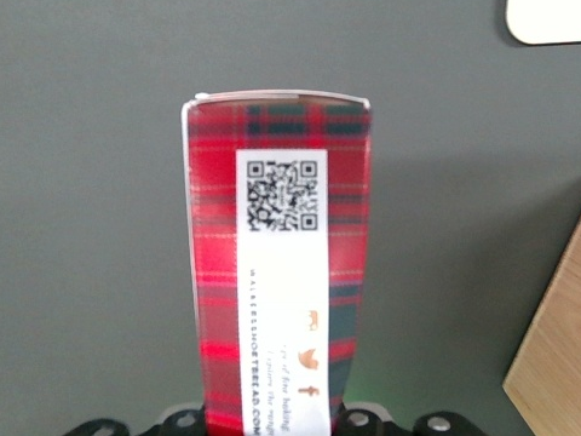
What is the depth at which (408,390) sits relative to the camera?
2.349 ft

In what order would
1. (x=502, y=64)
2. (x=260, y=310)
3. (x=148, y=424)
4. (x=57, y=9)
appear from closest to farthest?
(x=260, y=310), (x=57, y=9), (x=502, y=64), (x=148, y=424)

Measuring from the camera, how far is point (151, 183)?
583 millimetres

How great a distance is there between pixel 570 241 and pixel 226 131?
2.156 ft

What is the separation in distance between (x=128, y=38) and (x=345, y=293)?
0.512m

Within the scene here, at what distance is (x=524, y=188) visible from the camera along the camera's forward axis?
23.71 inches

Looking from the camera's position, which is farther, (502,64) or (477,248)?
(477,248)

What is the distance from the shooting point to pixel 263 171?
3.63 inches

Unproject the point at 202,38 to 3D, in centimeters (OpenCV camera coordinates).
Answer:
(-9.6, -19.8, 52.5)

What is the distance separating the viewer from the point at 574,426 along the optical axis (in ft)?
1.763

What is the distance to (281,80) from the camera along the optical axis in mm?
544

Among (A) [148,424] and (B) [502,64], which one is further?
(A) [148,424]

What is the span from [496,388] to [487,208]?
1.009ft

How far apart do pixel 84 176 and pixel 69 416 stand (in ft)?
1.248

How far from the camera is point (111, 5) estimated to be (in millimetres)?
510

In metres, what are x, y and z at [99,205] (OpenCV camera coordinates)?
(-0.236, -0.016, 0.591)

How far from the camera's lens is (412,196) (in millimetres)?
601

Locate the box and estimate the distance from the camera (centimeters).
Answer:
[279, 292], 9.6 centimeters
